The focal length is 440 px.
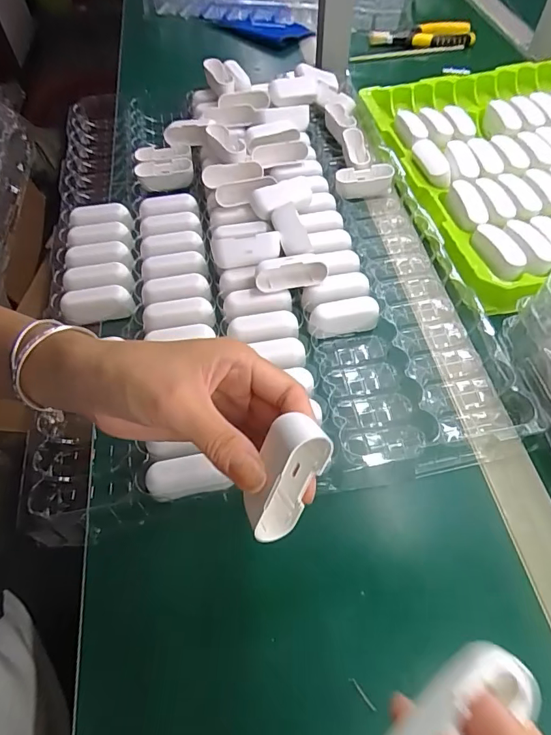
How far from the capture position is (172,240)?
45.1 cm

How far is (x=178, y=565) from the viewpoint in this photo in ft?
1.047

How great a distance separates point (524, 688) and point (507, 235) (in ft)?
1.312

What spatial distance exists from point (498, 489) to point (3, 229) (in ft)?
3.337

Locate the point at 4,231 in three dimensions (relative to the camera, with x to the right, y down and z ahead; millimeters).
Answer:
(-565, -282, 927)

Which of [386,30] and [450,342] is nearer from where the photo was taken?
[450,342]

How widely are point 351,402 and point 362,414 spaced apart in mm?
15

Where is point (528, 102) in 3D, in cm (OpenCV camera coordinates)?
(31.8, -33.3, 56.1)

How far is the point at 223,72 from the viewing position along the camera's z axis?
1.920 ft

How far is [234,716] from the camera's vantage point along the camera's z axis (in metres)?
0.275

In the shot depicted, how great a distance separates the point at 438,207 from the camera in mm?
473

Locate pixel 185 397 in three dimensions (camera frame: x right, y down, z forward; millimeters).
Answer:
(-44, 15, 216)

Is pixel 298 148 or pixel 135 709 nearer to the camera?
pixel 135 709

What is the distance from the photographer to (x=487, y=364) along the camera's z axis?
1.257 feet

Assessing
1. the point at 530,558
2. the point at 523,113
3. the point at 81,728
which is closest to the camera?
the point at 81,728

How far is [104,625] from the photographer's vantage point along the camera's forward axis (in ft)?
0.983

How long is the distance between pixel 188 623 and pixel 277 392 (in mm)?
186

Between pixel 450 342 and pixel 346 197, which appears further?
pixel 346 197

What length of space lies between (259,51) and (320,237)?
0.505m

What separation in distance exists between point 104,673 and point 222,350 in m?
0.227

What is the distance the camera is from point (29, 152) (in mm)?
1078

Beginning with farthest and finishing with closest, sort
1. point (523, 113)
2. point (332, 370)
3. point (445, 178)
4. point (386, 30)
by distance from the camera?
1. point (386, 30)
2. point (523, 113)
3. point (445, 178)
4. point (332, 370)

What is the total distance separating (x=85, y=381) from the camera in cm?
24.2
